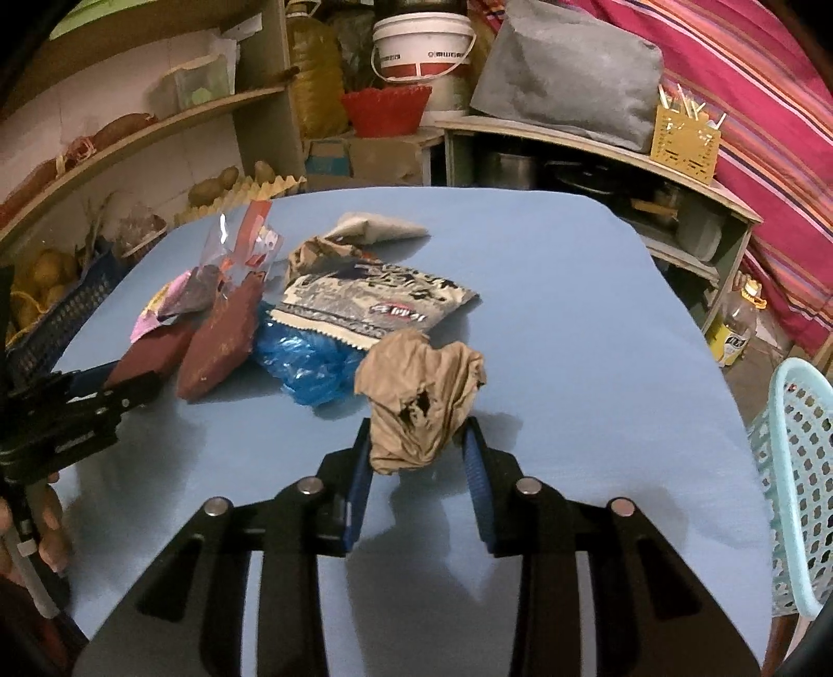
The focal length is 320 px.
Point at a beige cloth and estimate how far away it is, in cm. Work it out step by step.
Position in the image: (420, 391)
Opposite edges: (370, 461), (437, 349)
Size in pixels = sqrt((437 - 370)**2 + (461 - 349)**2) = 131 px
Physical size ~ 4.2 cm
Distance from the camera = focal length * physical size / size in pixels = 320 * 4.2 / 131 = 10.3 cm
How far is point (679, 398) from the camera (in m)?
0.15
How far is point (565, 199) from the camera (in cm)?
37.4
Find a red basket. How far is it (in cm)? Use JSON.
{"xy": [391, 111], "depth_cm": 59.9}
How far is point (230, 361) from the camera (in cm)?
15.1
